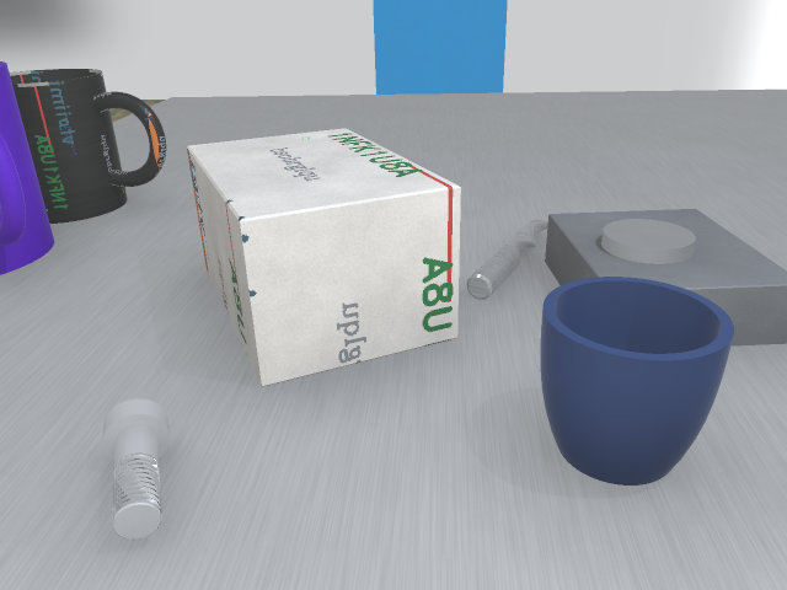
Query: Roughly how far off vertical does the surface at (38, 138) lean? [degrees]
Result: 0°
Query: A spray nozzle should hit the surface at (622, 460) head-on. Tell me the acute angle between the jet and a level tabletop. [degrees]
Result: 16°
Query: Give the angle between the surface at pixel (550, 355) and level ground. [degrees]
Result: 88°
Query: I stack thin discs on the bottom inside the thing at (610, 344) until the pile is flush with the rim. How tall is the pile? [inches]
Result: 1.5 inches
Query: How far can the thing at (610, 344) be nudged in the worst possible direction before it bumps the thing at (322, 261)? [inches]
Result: 2.2 inches
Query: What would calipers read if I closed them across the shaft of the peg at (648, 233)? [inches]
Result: 1.4 inches
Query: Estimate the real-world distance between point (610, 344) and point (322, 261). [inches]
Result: 3.9 inches
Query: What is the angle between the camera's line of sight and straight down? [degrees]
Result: 64°
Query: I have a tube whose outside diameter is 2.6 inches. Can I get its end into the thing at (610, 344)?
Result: no
